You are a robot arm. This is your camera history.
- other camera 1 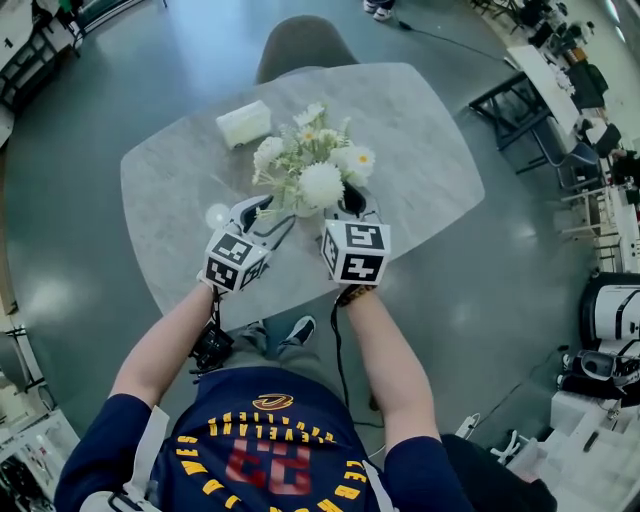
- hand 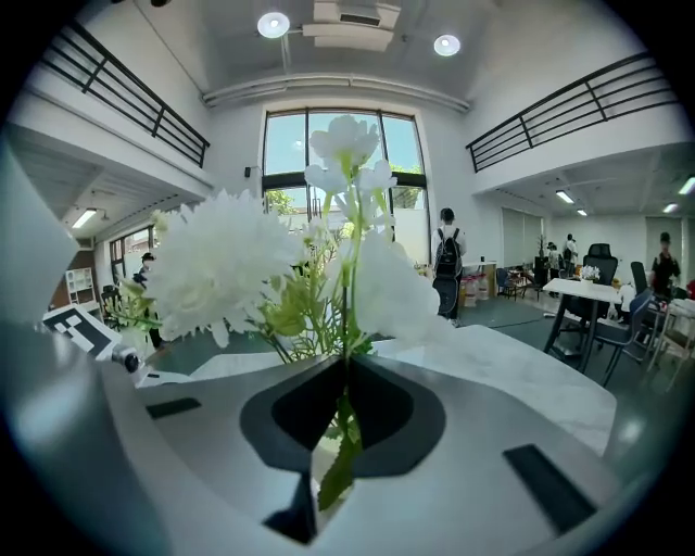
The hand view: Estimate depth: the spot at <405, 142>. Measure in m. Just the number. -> 3.20
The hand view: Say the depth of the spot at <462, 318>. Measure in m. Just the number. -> 2.24
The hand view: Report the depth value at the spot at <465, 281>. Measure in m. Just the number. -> 2.76
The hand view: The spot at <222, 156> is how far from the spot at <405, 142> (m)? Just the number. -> 4.14
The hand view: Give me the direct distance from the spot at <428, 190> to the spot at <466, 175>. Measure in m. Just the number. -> 1.21
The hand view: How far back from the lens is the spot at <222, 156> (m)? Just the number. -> 2.44
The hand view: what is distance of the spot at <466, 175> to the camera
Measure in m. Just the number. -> 3.13
